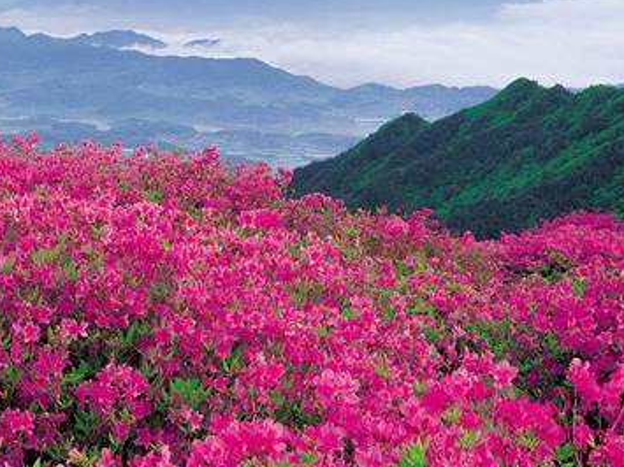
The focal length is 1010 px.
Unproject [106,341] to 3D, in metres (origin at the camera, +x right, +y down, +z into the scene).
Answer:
(-0.91, 0.48, 4.47)

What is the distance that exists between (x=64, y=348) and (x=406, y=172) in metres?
72.7

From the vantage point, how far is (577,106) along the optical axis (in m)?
78.5

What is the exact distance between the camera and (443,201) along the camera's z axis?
6919 cm

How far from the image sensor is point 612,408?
4390mm

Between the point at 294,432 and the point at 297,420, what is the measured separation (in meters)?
0.62

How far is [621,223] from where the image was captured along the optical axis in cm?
1637

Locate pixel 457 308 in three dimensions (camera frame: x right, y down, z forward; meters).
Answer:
(0.98, 0.50, 6.81)

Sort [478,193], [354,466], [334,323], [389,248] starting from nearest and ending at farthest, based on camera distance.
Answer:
[354,466] < [334,323] < [389,248] < [478,193]

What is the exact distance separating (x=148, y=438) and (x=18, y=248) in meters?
1.54

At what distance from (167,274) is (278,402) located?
1.10 meters

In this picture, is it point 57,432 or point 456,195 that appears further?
point 456,195

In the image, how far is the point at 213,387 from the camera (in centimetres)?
425

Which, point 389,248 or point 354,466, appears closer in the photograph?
point 354,466

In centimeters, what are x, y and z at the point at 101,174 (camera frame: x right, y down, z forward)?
(-198, -55, 943)

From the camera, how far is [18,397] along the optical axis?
14.4 ft

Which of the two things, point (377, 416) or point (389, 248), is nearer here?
point (377, 416)

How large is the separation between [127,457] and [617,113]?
7241 cm

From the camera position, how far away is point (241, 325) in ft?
14.9

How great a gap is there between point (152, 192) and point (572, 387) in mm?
4662

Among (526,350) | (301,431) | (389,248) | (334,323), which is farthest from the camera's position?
(389,248)

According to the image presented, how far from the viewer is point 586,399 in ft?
14.7

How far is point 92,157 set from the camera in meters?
10.6
